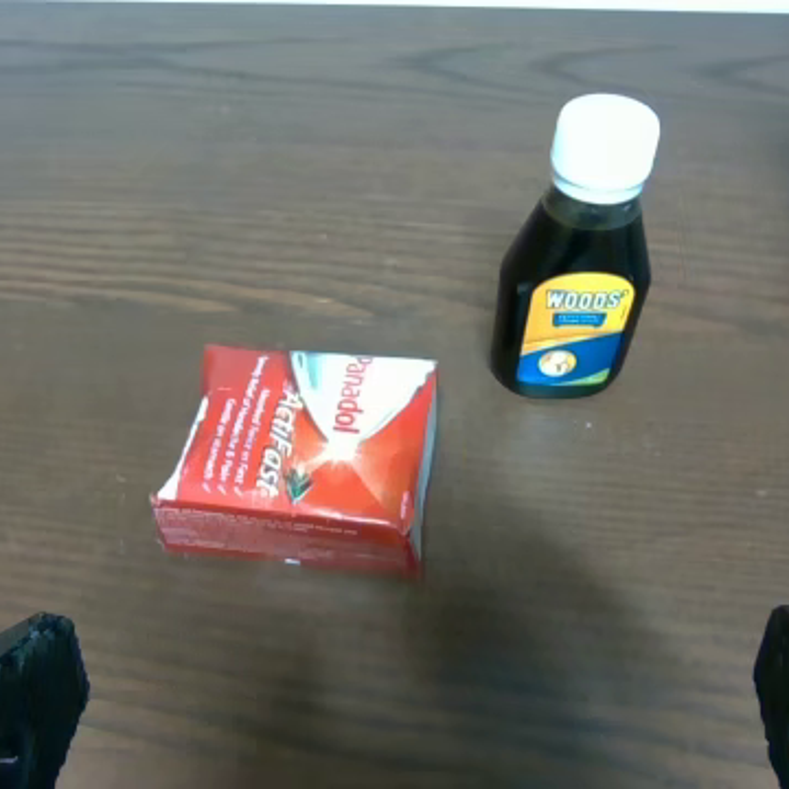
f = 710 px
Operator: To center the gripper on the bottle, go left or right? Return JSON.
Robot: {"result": "right"}
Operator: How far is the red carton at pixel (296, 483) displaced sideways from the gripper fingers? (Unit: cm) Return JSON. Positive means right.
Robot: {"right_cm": -3.2}
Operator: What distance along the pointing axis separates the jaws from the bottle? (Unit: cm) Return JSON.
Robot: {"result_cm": 15.8}
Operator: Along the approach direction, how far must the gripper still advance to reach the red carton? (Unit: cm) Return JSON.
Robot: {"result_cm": 11.4}
